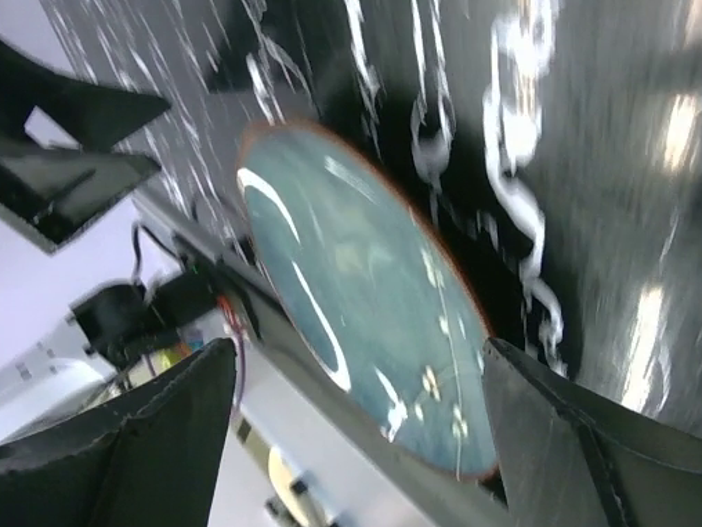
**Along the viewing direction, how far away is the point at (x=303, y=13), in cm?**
approximately 23.7 cm

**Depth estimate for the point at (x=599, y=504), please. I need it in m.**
approximately 0.073 m

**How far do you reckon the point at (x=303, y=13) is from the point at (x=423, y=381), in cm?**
approximately 19.5 cm

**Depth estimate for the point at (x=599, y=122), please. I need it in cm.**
approximately 14.9 cm

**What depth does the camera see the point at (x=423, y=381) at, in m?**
approximately 0.299 m

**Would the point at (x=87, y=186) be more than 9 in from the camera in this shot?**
yes

